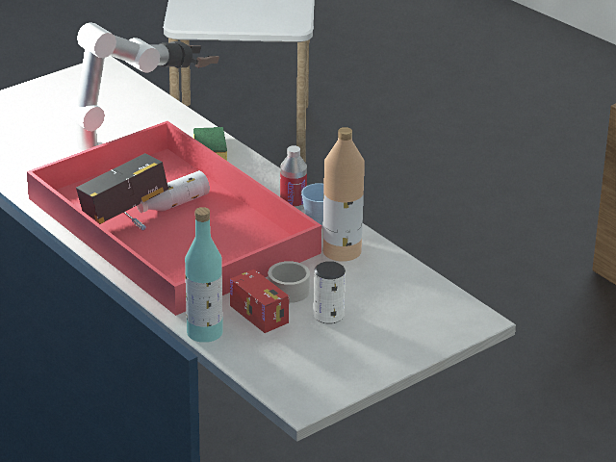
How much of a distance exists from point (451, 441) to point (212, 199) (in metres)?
0.860

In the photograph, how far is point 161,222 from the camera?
4.351 metres

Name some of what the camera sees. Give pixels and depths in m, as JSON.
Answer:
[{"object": "bottle", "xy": [293, 178], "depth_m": 4.355}]

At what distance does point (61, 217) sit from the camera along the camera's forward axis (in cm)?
433.1

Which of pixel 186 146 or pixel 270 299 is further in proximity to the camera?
pixel 186 146

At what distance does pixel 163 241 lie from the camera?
14.061 feet

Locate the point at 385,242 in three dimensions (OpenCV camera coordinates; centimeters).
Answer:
(17.6, 2.5, 430.0)

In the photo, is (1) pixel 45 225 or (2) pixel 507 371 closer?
(1) pixel 45 225

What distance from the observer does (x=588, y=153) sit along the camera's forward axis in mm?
5867

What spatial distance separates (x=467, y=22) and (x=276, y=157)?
3.787 feet

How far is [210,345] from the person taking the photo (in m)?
3.956

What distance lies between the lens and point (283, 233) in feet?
14.173

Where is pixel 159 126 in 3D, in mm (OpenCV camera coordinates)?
(-361, -254, 4588)

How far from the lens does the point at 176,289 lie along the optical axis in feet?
13.159

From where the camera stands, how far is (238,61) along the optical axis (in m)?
6.358

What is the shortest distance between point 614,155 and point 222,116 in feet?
4.797

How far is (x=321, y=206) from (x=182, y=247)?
0.332 m
